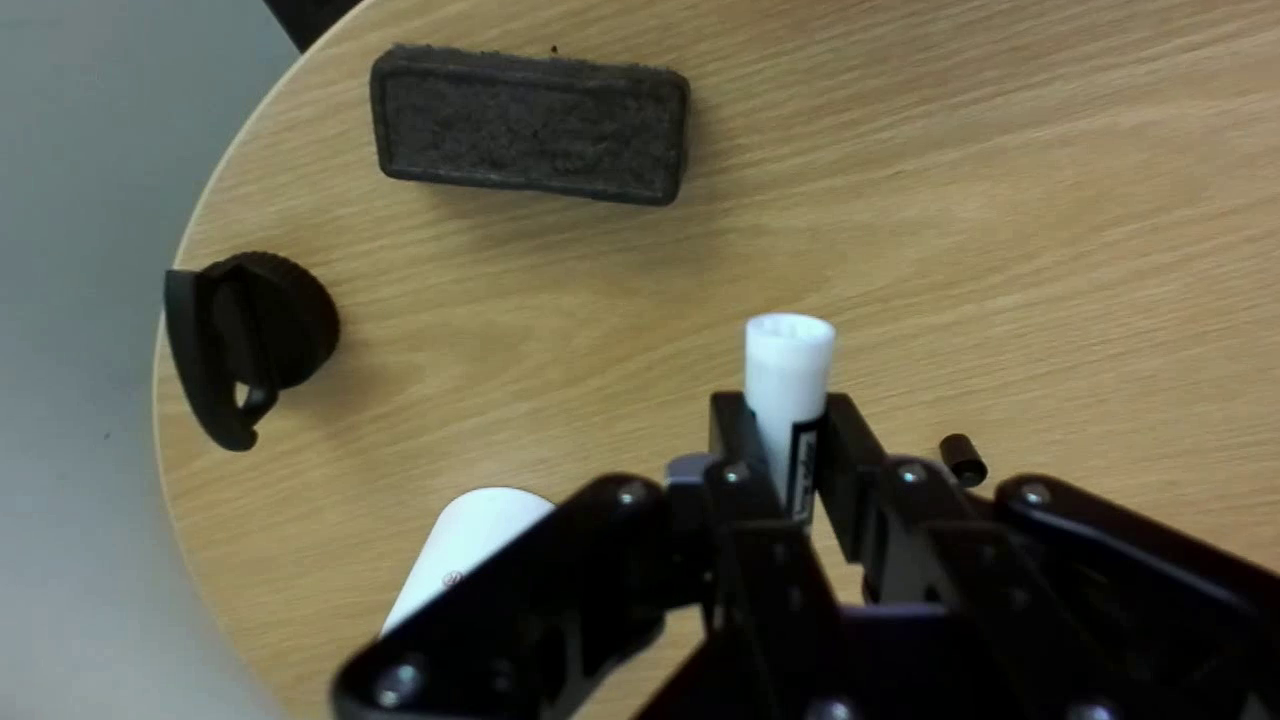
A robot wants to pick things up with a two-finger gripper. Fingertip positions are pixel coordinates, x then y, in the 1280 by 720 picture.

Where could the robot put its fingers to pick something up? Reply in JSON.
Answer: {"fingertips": [[535, 203], [537, 24]]}

